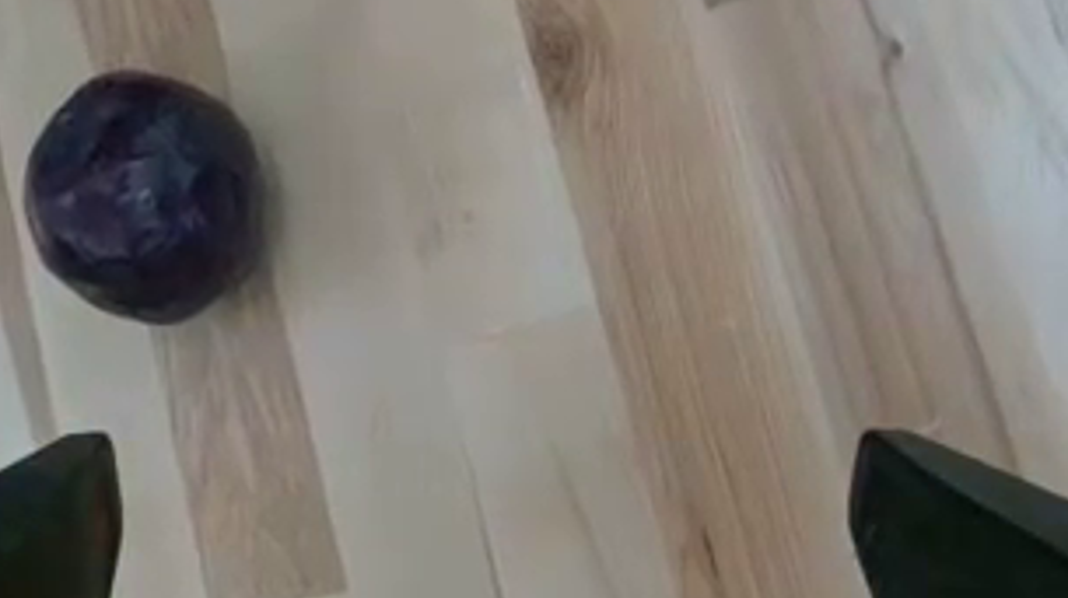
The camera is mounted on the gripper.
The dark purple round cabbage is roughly 2.3 inches across.
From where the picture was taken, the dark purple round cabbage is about 11.0 inches away.
